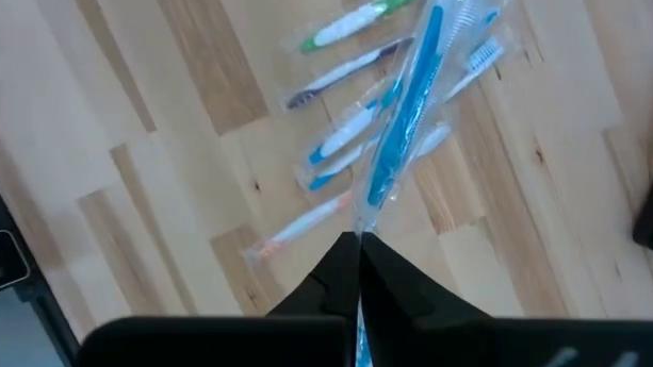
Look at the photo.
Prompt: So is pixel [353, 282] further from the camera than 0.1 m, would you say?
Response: no

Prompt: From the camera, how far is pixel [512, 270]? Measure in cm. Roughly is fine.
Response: Close to 29 cm.

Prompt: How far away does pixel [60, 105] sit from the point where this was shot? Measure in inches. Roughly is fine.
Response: Around 11 in.

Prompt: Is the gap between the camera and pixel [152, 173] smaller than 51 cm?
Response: yes

